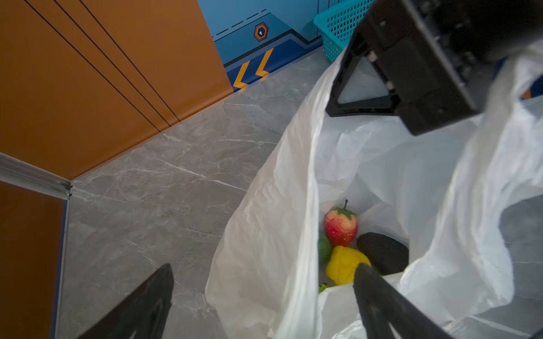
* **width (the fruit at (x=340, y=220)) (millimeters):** 61
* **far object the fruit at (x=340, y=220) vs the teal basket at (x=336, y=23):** teal basket
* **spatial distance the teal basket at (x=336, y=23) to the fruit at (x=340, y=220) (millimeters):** 528
